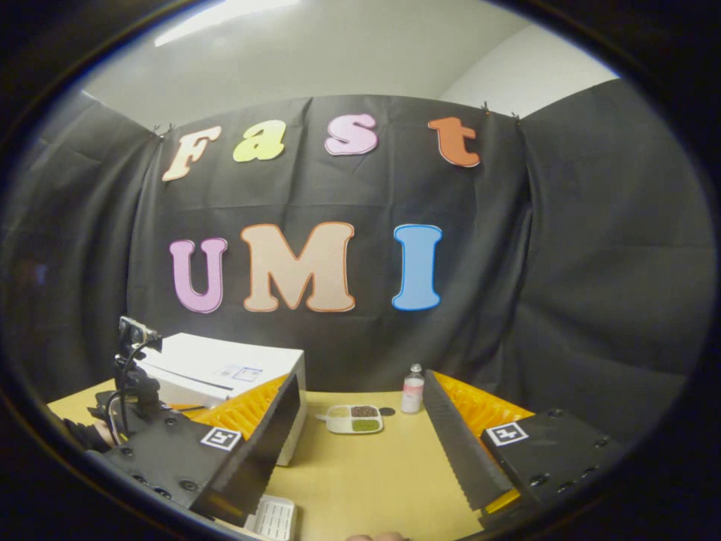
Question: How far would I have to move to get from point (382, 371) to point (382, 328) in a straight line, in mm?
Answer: 192 millimeters.

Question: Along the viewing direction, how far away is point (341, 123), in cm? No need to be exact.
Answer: 77 centimeters.

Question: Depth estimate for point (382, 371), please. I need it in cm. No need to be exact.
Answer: 79 centimeters.

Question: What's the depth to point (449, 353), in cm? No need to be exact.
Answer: 78 centimeters.

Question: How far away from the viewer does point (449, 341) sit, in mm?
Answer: 769 millimeters.

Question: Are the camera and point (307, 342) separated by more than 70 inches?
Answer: Nope.

